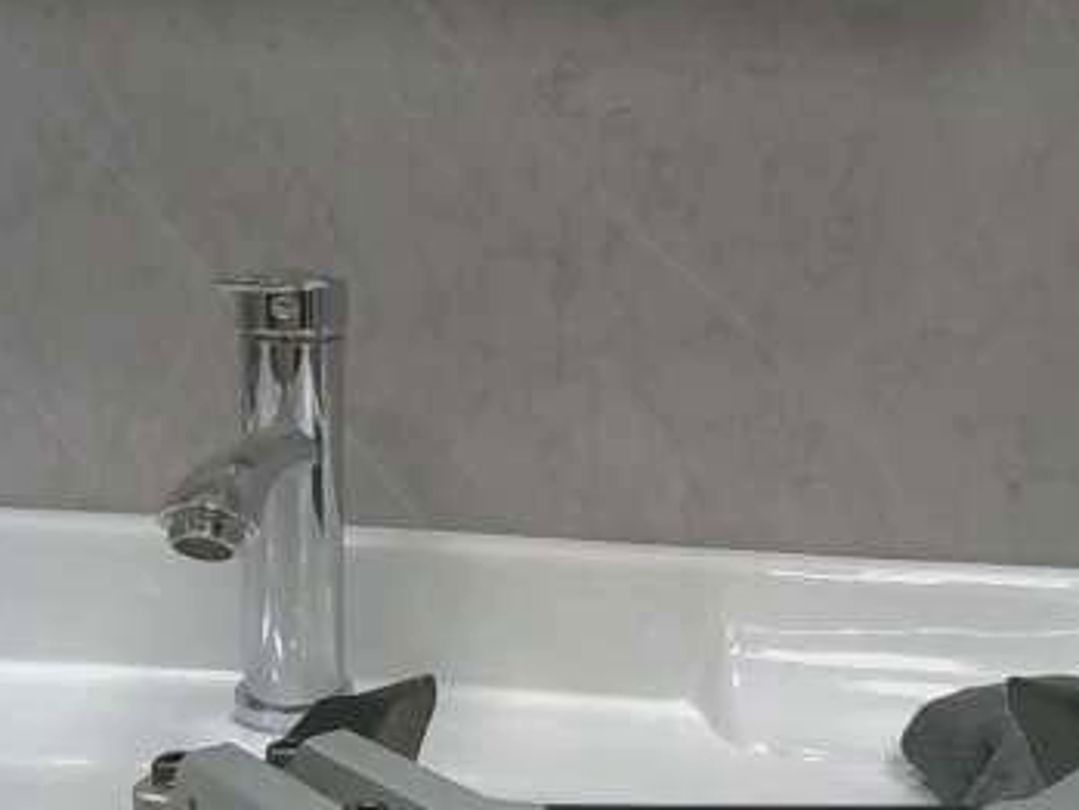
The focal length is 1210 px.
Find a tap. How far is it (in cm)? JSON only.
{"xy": [264, 499], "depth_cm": 42.0}
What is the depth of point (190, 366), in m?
0.561
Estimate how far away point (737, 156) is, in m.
0.552
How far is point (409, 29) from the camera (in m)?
0.542
